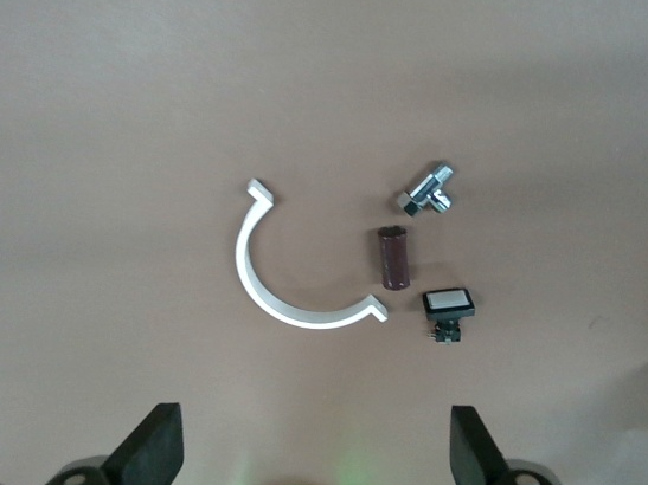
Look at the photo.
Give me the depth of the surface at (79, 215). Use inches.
About 18.7 inches
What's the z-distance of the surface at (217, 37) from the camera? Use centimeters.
About 40.8 centimeters
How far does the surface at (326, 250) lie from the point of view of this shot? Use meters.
About 0.483 meters
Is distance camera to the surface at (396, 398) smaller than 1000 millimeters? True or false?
True
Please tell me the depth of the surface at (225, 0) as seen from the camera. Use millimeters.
About 397 millimeters
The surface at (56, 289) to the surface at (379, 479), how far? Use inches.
About 18.5 inches
